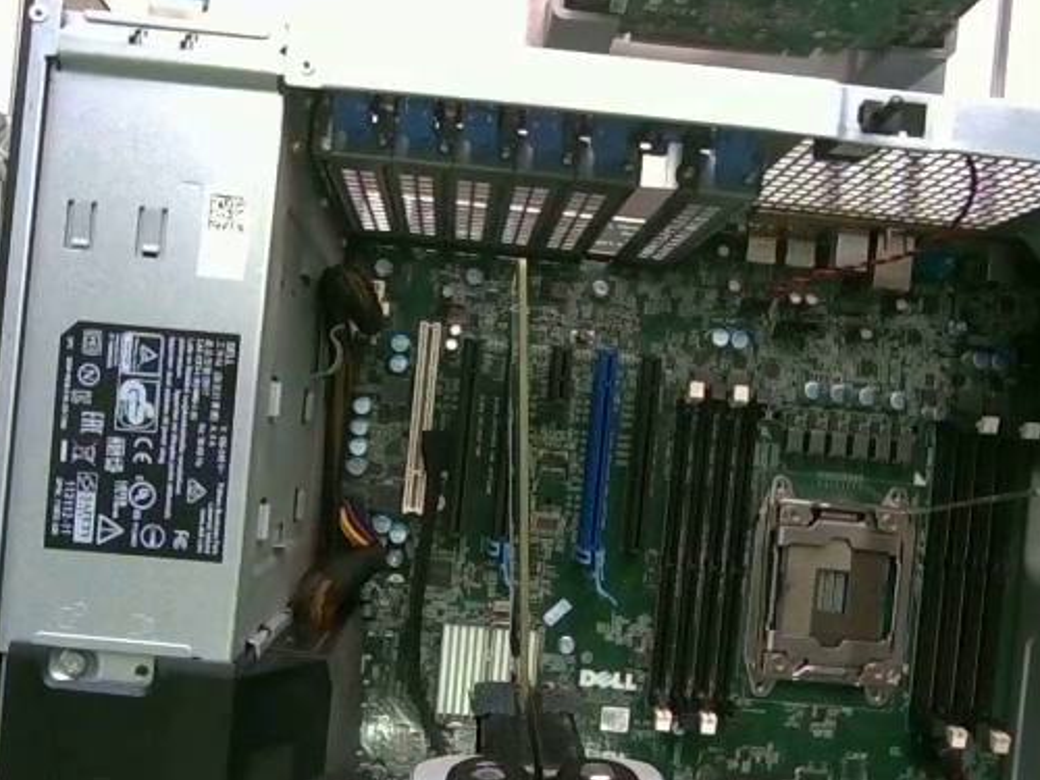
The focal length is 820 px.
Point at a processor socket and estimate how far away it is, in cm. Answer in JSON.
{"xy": [830, 575], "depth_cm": 38.1}
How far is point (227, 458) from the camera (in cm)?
23.0
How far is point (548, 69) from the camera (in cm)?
22.8
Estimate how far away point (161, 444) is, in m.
0.230
